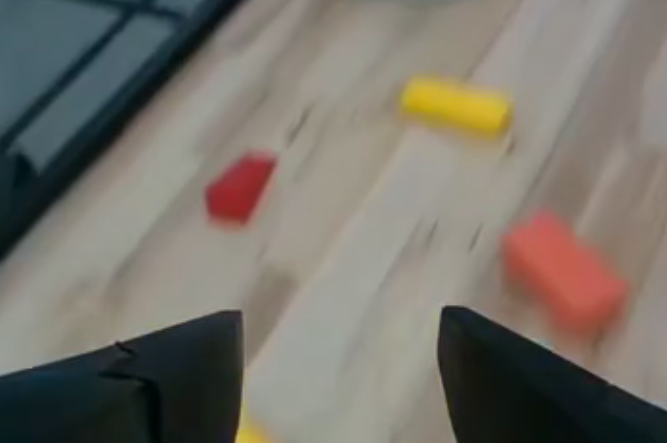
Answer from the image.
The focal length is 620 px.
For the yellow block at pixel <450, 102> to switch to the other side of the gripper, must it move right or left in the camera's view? Left
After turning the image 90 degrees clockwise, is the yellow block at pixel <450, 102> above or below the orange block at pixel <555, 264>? Above
